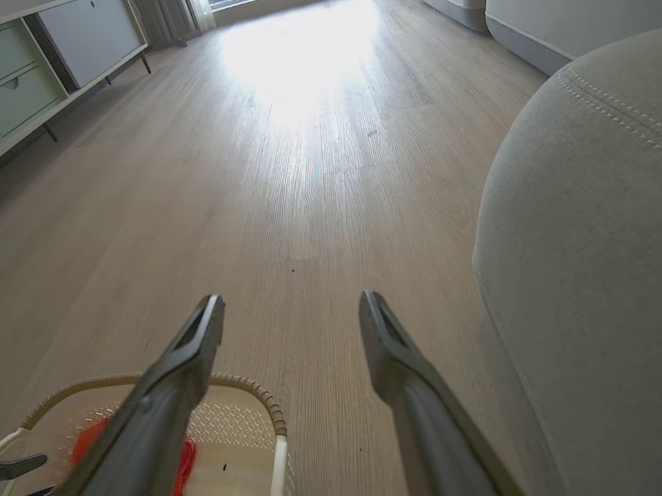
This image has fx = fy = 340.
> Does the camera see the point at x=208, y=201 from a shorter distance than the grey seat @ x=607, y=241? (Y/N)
N
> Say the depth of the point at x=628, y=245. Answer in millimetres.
Approximately 207 millimetres
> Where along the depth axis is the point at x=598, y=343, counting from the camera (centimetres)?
Approximately 23.1 centimetres
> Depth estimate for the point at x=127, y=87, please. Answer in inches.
Approximately 78.2 inches
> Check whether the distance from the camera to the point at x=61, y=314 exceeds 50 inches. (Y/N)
N
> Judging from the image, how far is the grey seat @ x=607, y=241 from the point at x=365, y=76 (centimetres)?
Approximately 127.5 centimetres
